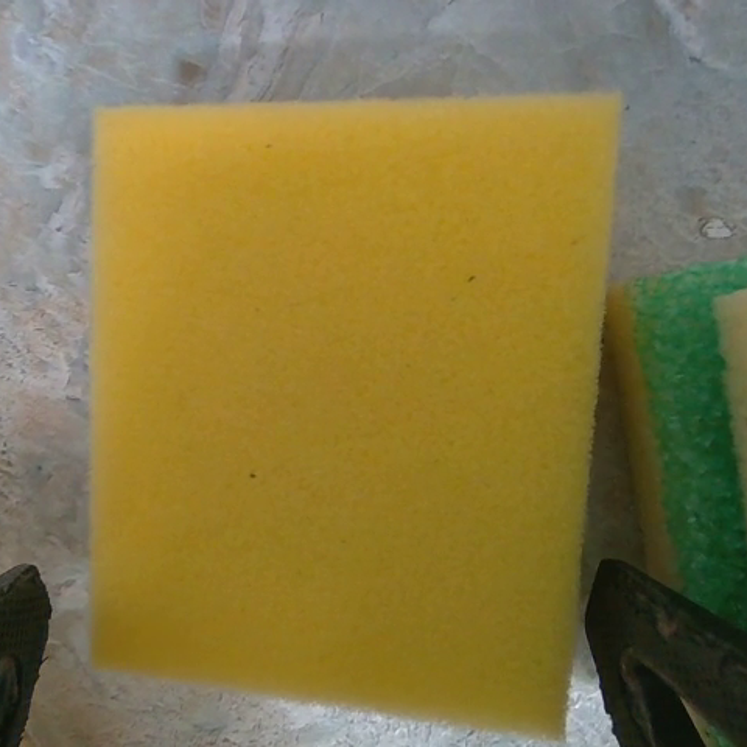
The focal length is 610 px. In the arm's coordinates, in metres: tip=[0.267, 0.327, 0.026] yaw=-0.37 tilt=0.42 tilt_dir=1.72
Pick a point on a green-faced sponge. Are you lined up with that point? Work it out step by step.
Green-faced sponge: pixel (697, 436)
Where the gripper would land: (319, 596)
Gap right in the picture ≈ 0.050 m
Gap up in the picture ≈ 0.028 m
Picture right, in the arm's axes = (cos(yaw), sin(yaw)) = (cos(-0.37), sin(-0.37)) = (0.932, -0.362)
Picture up, in the arm's axes = (-sin(yaw), cos(yaw)) = (0.362, 0.932)
Move = gap right * picture right + gap up * picture up = 0.050 * (0.932, -0.362) + 0.028 * (0.362, 0.932) = (0.057, 0.008) m
Goal = tip + move = (0.267, 0.327) + (0.057, 0.008) = (0.324, 0.335) m
Length of the move = sqrt(0.057^2 + 0.008^2) = 0.058 m
Lined up (within 0.02 m)? 0.058 >= 0.02, so no
